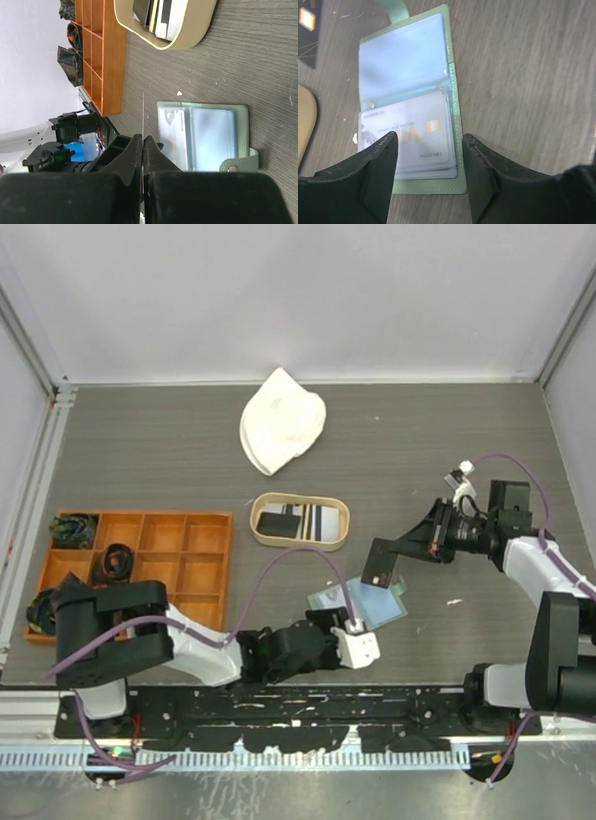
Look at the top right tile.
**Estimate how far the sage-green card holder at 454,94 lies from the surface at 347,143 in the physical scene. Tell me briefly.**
Roughly 0.126 m.

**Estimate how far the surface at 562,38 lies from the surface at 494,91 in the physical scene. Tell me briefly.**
Roughly 0.056 m.

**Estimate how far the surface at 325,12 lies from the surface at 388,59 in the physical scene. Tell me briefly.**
Roughly 0.149 m.

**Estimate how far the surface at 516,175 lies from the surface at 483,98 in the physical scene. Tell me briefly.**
Roughly 0.089 m.

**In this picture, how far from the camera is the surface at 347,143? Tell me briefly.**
Approximately 0.202 m.

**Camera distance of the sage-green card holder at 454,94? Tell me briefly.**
Roughly 0.160 m.

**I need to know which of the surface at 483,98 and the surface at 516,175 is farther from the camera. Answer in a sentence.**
The surface at 483,98 is deeper.

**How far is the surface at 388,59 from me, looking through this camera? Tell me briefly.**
Roughly 0.189 m.

